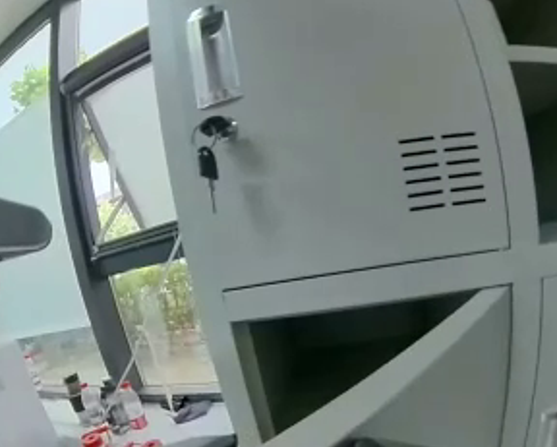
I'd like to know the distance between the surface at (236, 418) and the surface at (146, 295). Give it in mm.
~1123 millimeters.

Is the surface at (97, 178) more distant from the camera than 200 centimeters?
No.

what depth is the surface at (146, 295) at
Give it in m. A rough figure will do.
~1.23 meters.

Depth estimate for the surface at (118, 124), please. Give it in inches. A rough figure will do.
~52 inches.

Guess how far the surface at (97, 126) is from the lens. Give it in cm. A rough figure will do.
~133 centimeters.

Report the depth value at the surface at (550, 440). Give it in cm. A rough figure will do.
~18 centimeters.

